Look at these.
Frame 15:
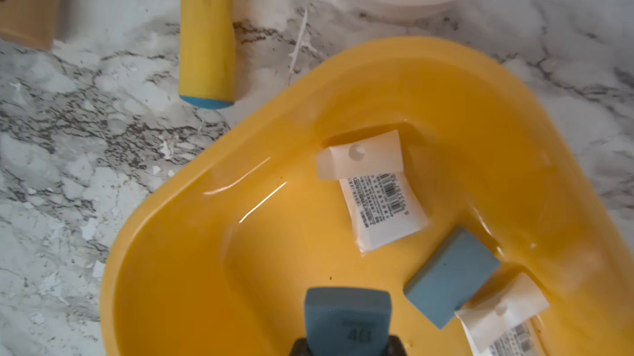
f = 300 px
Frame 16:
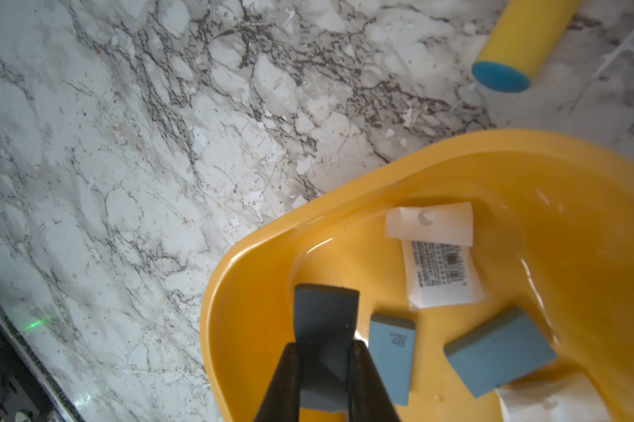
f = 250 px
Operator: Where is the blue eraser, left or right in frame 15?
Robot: right
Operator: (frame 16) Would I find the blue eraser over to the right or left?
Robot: right
